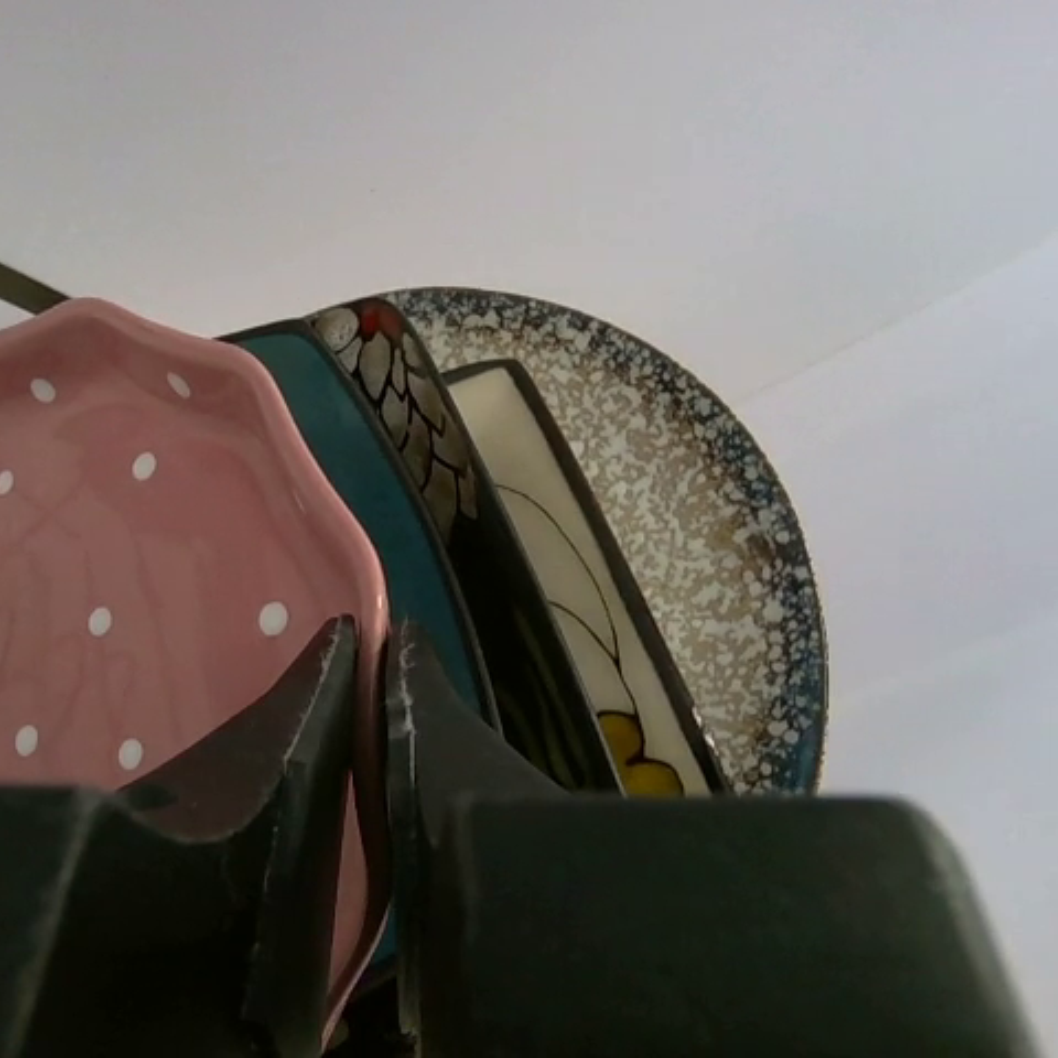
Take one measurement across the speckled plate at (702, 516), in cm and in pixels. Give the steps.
Actual size ≈ 18.4 cm
Edges: (519, 296), (824, 726)
Size in the image = √((824 − 519)² + (726 − 296)²) = 527 px
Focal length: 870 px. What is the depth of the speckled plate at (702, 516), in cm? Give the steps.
Depth = focal length × actual size ÷ size in the image = 870 × 18.4 ÷ 527 = 30.4 cm
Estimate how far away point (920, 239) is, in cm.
55.6
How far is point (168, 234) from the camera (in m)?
0.382
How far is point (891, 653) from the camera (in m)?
0.620
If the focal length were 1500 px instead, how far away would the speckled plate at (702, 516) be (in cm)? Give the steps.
Depth = focal length × actual size ÷ size in the image = 1500 × 18.4 ÷ 527 = 52.4 cm
